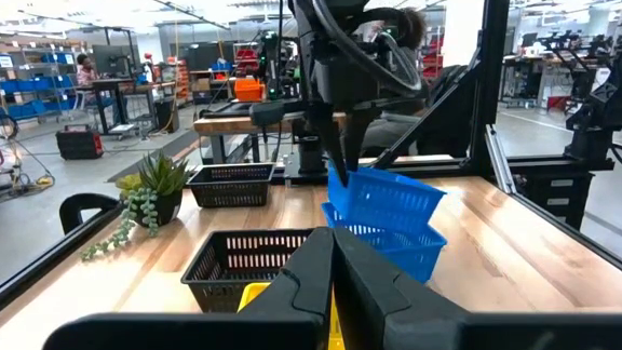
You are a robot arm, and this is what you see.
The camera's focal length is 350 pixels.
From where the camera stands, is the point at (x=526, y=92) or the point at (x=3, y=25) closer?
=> The point at (x=3, y=25), it seems.
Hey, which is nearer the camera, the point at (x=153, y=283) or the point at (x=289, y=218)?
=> The point at (x=153, y=283) is closer.
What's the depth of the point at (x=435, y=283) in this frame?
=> It's about 0.405 meters away.
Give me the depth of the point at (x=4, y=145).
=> I'd say 3.745 meters.
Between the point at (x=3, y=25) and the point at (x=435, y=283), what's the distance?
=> I'd say 5.175 meters.
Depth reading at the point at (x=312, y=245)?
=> Estimated at 0.089 meters.
